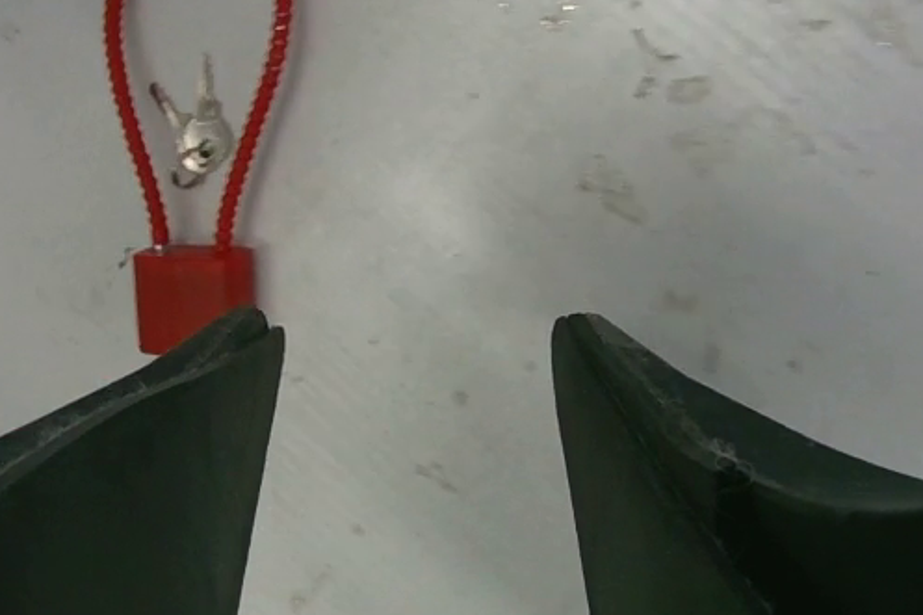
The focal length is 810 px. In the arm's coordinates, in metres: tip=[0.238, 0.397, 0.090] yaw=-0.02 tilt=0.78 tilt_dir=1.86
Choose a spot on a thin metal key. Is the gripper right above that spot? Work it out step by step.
Thin metal key: at (201, 125)
Where the gripper would land: (499, 252)
Error right in the picture ≈ -0.092 m
Error up in the picture ≈ 0.034 m
Picture right, in the arm's axes = (cos(yaw), sin(yaw)) = (cos(-0.02), sin(-0.02)) = (1.000, -0.020)
Picture up, in the arm's axes = (-sin(yaw), cos(yaw)) = (0.020, 1.000)
Move = error right × picture right + error up × picture up = -0.092 × (1.000, -0.020) + 0.034 × (0.020, 1.000) = (-0.091, 0.036) m
Goal = tip + move = (0.238, 0.397) + (-0.091, 0.036) = (0.147, 0.433) m
Length of the move = √((-0.091)² + 0.036²) = 0.098 m
Lined up (within 0.02 m)? 0.098 ≥ 0.02, so no
